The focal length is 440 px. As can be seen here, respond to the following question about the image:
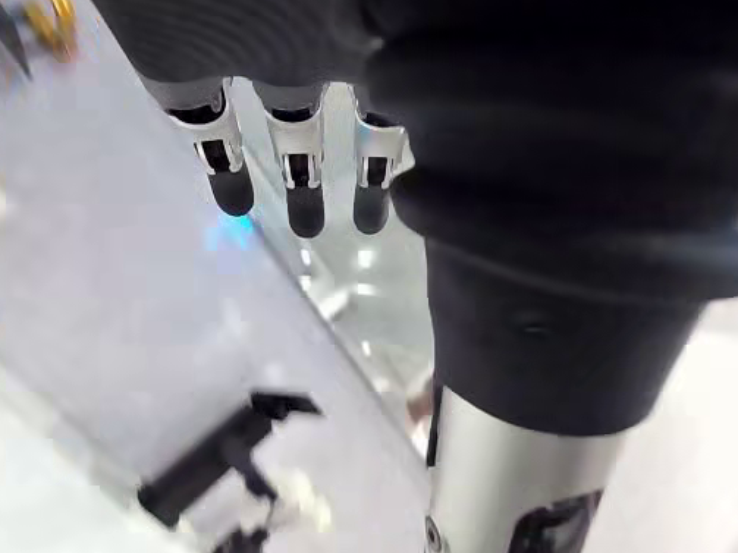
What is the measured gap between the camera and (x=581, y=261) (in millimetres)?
51

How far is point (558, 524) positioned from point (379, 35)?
0.10 meters

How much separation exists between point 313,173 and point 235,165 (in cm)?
2.6

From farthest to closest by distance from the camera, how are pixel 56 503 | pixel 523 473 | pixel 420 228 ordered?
pixel 56 503, pixel 523 473, pixel 420 228

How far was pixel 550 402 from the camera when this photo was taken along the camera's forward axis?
69mm

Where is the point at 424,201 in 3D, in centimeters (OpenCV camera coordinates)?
(0.8, -1.0, 6.0)

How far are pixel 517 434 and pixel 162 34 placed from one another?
0.08 metres

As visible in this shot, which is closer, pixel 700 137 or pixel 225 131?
pixel 700 137

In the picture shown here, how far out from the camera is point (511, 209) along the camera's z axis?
0.175 ft

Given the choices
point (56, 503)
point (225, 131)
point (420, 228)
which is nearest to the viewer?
point (420, 228)

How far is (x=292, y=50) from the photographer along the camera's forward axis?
6.1cm

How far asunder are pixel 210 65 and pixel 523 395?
0.230 feet

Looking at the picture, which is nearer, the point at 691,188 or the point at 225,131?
the point at 691,188

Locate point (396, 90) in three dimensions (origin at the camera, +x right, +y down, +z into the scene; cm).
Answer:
(0.4, -2.3, 5.6)

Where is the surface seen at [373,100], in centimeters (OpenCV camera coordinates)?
(0.1, -2.4, 6.1)

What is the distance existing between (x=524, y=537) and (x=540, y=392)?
5.3cm

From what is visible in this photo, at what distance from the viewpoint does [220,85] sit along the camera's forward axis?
9.3 cm

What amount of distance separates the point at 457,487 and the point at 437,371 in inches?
1.36

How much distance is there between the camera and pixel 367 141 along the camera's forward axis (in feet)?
0.44

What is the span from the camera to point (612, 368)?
0.06 meters

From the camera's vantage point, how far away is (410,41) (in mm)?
50

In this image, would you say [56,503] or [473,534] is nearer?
[473,534]

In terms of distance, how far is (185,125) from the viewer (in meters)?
0.12
